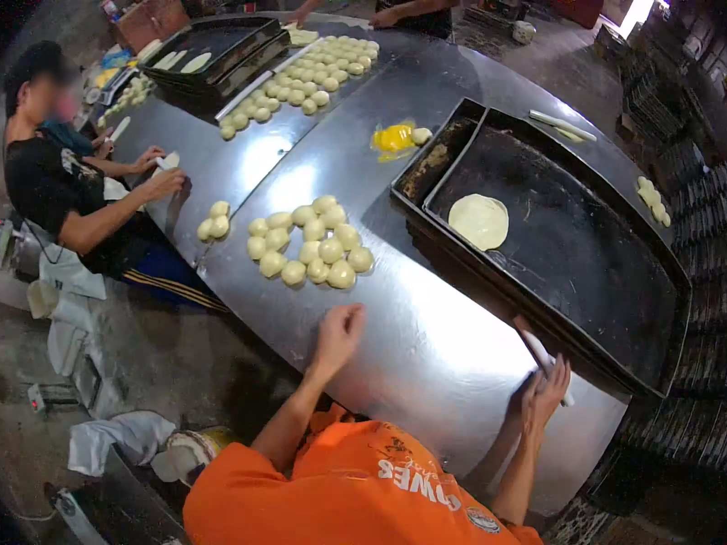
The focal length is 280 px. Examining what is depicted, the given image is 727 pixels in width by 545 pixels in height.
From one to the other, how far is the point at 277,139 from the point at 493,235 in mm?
643

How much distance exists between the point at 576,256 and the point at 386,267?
1.415ft

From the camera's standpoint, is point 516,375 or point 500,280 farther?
point 516,375

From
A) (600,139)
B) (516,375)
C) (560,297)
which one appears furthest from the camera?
(600,139)

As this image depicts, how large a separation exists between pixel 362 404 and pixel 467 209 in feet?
1.504

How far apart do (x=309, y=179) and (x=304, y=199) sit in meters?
0.062

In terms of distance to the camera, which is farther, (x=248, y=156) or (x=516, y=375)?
(x=248, y=156)

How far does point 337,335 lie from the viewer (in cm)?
47.1

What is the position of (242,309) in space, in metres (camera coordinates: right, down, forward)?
(-0.283, 0.085, 0.609)

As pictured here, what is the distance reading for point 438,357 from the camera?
54.8 cm

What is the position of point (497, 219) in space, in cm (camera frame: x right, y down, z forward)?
(27.3, -11.1, 51.9)

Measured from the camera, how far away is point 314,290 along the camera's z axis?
0.599 metres

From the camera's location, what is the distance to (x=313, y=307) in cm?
59.3

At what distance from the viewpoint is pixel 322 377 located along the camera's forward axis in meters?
0.443

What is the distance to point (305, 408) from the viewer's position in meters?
0.420

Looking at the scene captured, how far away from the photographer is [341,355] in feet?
1.523

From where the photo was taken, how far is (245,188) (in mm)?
696

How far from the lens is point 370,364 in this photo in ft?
1.822

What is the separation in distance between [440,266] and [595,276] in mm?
368

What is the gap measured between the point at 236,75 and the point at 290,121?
0.288 meters

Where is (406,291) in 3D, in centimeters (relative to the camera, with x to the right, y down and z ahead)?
(9.0, 3.9, 58.0)

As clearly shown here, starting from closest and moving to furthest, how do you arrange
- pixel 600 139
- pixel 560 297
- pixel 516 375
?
pixel 560 297 → pixel 516 375 → pixel 600 139

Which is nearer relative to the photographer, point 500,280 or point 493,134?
point 500,280
